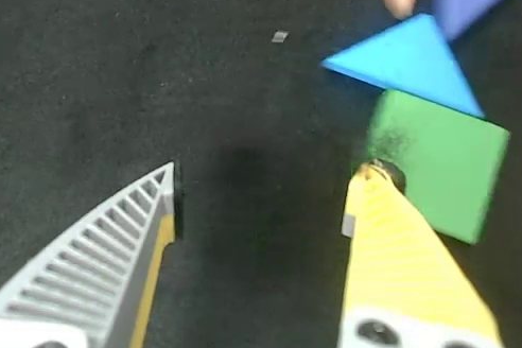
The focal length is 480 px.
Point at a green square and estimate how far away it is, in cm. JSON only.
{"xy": [442, 160], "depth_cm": 13.6}
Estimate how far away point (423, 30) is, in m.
0.139
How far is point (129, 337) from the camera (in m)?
0.086
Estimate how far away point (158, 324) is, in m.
0.144
